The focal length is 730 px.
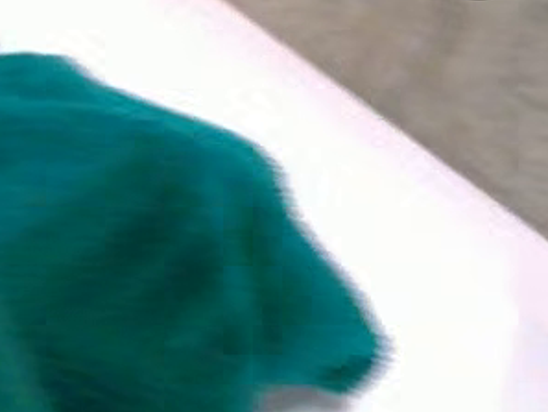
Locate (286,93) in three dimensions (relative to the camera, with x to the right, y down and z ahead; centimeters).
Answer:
(1.0, -9.4, 61.5)

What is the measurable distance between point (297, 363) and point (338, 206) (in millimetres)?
196

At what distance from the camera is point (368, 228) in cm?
47.0

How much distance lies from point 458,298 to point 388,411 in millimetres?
149

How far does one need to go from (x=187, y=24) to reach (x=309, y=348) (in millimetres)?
398

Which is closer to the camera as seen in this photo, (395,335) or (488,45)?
(395,335)

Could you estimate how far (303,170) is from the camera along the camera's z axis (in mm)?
498

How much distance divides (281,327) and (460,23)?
442 mm

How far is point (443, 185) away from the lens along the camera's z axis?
61.9 centimetres

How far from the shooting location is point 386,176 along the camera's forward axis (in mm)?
566

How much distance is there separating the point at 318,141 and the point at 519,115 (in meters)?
0.195

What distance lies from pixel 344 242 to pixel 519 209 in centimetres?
27.7

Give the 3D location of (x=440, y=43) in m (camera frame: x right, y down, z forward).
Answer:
(0.143, -0.143, 0.662)

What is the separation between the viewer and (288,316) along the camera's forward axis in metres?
0.295

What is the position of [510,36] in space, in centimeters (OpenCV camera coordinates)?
(19.4, -14.2, 63.5)

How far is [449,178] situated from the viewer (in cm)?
64.1

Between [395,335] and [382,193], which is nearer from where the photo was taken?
[395,335]

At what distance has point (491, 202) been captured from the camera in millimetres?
647

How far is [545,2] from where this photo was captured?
0.618 meters

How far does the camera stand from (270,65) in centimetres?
65.4
